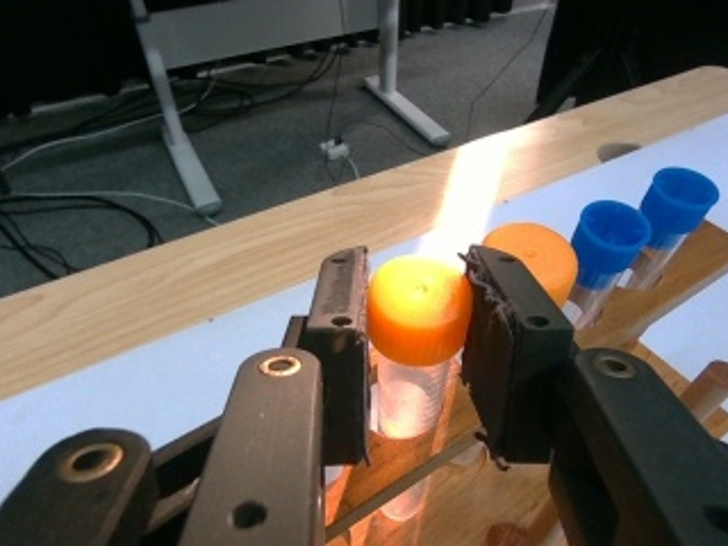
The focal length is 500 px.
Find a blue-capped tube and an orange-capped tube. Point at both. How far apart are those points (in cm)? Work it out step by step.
Blue-capped tube: pixel (610, 237), depth ≈ 12.2 cm
Orange-capped tube: pixel (526, 240), depth ≈ 9.4 cm
Gap in the image plane ≈ 3.0 cm
Depth gap = 12.2 − 9.4 = 2.8 cm
Straight-line distance = √(gap in the image plane² + depth gap²) = √(3.0² + 2.8²) = 4.1 cm
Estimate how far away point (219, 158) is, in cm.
153.2
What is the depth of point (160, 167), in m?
1.492
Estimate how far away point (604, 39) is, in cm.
132.6
